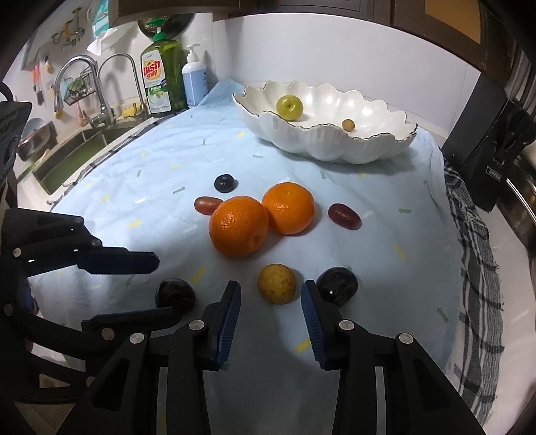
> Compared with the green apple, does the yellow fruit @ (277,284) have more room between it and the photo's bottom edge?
no
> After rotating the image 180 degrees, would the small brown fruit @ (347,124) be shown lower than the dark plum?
yes
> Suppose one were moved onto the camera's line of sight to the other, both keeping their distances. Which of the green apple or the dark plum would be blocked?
the green apple
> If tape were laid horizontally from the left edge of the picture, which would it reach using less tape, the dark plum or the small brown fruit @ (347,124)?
the dark plum
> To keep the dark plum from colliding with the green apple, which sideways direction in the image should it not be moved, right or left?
right
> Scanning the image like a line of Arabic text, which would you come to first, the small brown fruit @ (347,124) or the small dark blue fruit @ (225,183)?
the small brown fruit
